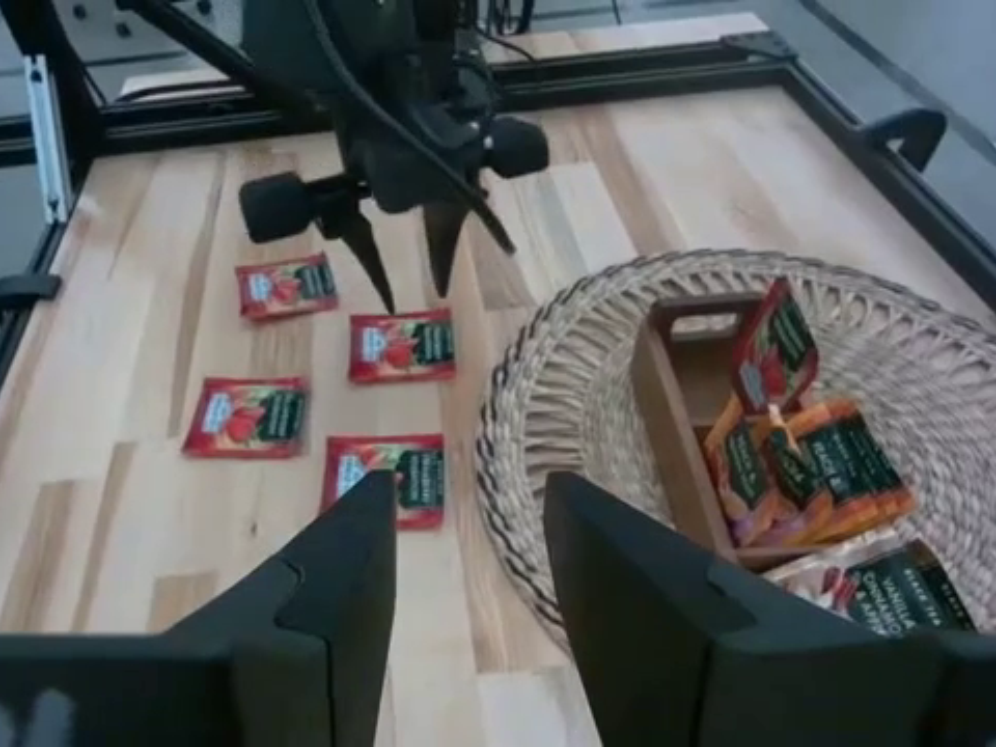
- the red strawberry tea sachet at (x=245, y=426) lateral side relative to the gripper: left
- end effector advance needed to reach the red strawberry tea sachet at (x=245, y=426): 31 cm
